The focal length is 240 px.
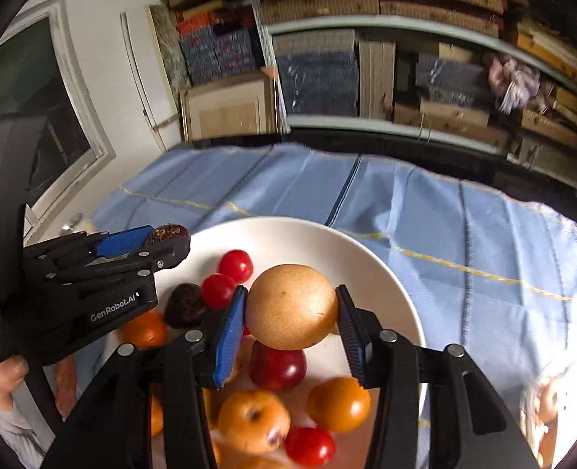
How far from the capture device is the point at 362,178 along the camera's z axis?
0.30 meters

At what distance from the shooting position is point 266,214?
28.7 cm

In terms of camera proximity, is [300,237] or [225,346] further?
[300,237]

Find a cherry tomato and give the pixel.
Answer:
(311, 448)

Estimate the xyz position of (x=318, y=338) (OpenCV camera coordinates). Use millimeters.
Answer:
(14, 49, 102)

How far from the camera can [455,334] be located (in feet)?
0.48

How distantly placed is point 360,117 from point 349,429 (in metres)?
1.19

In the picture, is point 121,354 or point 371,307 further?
point 371,307

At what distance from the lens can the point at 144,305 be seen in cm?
9.3

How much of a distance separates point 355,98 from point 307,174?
34.94 inches

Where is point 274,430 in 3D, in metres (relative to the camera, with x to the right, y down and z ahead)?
(-0.008, 0.109, 0.096)

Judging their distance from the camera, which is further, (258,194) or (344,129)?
(344,129)

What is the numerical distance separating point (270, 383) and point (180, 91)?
1595 mm

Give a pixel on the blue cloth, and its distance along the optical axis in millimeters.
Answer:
[446, 227], 223 millimeters

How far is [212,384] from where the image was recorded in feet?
0.20

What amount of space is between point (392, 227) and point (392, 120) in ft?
3.17

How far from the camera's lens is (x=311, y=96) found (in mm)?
1021

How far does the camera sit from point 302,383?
144mm

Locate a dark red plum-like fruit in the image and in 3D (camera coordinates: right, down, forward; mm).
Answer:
[278,368], at (-6, 80, 124)

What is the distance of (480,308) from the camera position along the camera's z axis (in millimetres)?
152
